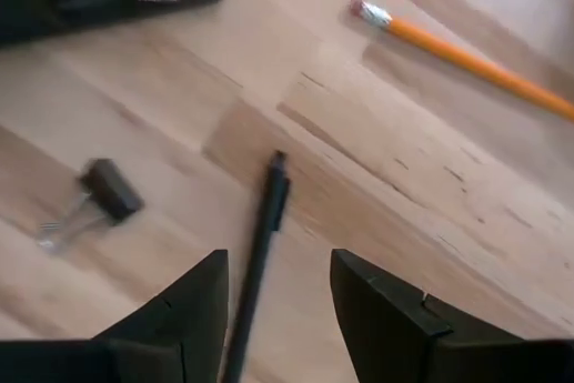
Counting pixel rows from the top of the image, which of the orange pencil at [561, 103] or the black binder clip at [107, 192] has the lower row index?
the orange pencil
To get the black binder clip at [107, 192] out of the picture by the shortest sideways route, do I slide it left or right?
left
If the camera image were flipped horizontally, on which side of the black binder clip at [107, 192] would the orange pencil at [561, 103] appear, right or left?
left
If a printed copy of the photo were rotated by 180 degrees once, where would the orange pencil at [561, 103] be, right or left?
left
